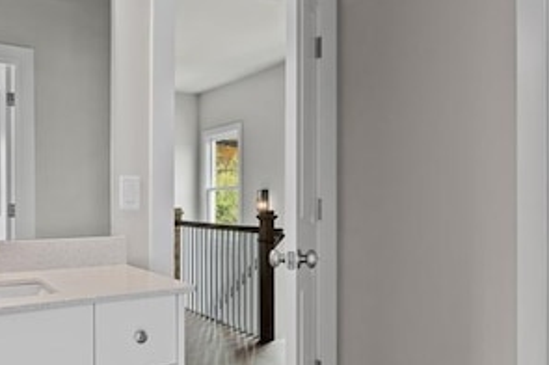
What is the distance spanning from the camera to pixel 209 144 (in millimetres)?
7102

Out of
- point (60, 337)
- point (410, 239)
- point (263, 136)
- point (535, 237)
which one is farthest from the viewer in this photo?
point (263, 136)

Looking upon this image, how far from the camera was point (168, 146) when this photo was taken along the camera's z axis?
2.00m

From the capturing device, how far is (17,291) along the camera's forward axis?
1.58 m

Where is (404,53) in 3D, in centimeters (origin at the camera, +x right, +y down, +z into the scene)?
(52, -52, 225)

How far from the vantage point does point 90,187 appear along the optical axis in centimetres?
188

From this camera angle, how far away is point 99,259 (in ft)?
6.07

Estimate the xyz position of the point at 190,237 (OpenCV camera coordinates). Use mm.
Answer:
(-890, 586, 5749)

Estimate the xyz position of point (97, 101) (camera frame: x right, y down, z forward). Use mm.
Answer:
(-620, -280, 1909)

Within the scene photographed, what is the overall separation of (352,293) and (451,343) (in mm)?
547

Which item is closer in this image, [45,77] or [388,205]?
[45,77]

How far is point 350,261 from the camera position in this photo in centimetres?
251

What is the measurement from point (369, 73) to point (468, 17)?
1.70 feet

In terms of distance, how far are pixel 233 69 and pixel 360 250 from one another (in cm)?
401

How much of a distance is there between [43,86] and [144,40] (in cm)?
39

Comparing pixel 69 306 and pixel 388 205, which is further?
pixel 388 205

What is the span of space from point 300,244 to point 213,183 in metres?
5.23

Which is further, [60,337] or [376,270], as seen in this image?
[376,270]

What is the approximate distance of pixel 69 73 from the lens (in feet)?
6.20

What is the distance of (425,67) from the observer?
7.08 feet

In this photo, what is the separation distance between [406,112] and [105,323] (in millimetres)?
1448

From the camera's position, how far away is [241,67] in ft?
19.7

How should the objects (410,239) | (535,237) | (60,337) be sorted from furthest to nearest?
(410,239) → (535,237) → (60,337)
